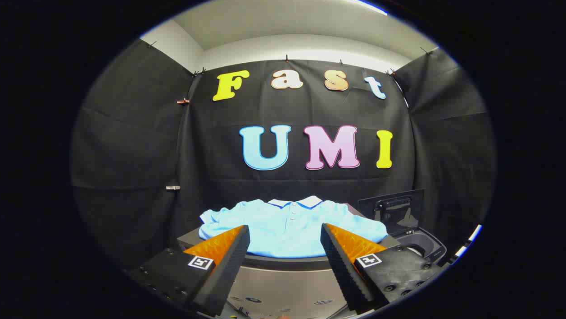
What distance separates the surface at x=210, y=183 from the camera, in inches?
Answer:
Approximately 35.9 in.
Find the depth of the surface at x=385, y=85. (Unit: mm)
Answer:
The depth is 930 mm.
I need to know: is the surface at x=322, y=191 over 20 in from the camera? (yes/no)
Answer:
Yes
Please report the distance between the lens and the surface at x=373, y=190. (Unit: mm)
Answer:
Around 859 mm.
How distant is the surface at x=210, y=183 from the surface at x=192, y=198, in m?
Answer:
0.191 m
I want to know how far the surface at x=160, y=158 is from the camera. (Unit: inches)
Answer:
That's 28.5 in.
